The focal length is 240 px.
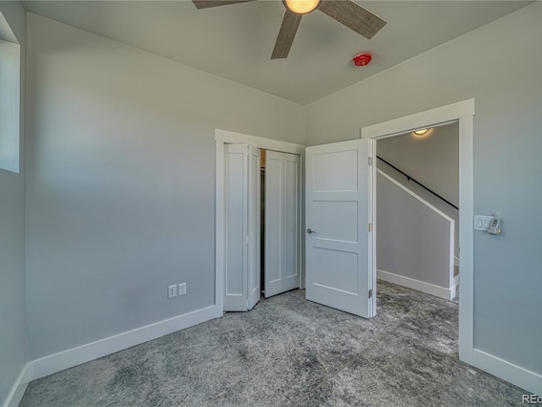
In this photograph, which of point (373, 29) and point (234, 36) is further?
point (234, 36)

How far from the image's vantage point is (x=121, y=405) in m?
1.54

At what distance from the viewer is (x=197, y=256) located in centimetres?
256

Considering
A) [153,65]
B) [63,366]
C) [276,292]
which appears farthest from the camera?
[276,292]

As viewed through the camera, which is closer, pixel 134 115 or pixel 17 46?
pixel 17 46

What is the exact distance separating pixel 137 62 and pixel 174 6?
0.73m

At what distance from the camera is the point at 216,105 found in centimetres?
268

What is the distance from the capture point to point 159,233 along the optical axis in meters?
2.33

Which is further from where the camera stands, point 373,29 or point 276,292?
point 276,292

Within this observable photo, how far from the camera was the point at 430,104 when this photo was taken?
82.9 inches

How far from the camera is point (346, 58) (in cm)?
229

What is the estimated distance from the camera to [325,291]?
2.90m

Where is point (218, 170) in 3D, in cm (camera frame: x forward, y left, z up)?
(266, 58, 37)

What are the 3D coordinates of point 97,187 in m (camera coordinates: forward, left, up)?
(2.04, 1.44, 0.13)

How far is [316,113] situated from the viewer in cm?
334

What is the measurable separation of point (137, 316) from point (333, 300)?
2.06 metres

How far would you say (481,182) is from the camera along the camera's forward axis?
1784 millimetres

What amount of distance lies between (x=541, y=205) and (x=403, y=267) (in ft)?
7.29

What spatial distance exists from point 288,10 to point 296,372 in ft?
7.83

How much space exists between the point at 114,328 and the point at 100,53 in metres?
2.34

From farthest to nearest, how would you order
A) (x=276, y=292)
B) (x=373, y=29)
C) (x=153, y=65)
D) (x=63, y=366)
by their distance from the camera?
(x=276, y=292)
(x=153, y=65)
(x=63, y=366)
(x=373, y=29)

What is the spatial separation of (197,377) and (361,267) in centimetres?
184

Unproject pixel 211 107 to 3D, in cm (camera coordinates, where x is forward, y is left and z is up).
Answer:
(265, 65, 106)
